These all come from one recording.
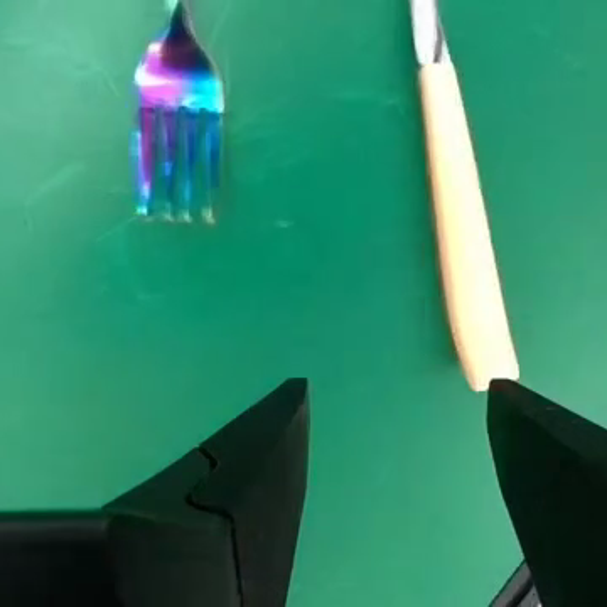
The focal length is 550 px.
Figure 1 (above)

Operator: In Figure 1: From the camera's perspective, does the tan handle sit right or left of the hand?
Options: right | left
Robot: right
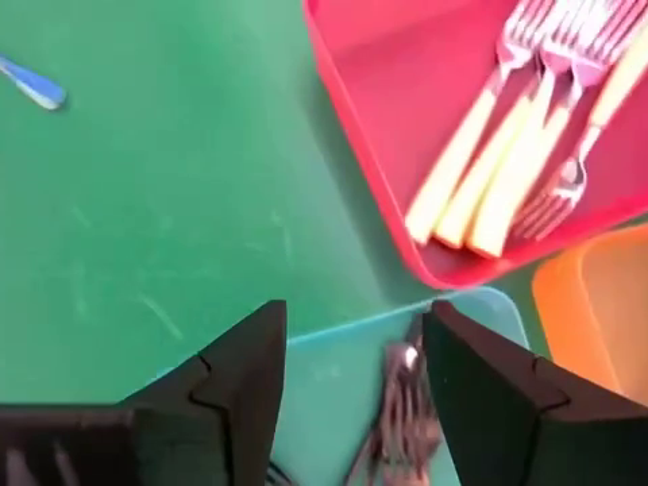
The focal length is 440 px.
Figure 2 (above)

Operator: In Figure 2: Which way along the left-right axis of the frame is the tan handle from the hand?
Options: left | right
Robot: right
